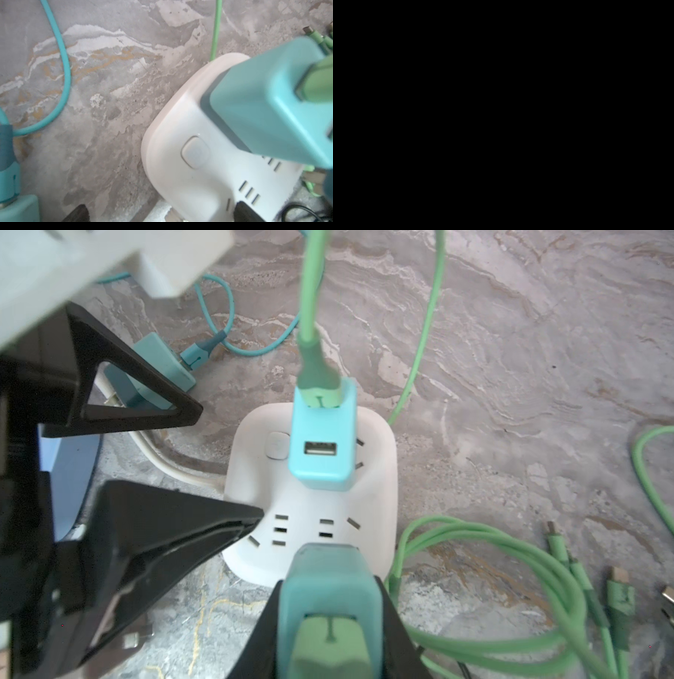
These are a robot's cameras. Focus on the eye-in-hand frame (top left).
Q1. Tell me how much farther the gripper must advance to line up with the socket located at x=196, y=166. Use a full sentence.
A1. In the gripper's forward direction, the gap from the tips to the socket located at x=196, y=166 measures 0.9 cm.

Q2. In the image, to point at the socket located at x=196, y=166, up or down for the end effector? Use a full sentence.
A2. For pointing at the socket located at x=196, y=166, the required shift in the wrist image is up.

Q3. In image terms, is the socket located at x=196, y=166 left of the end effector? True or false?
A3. false

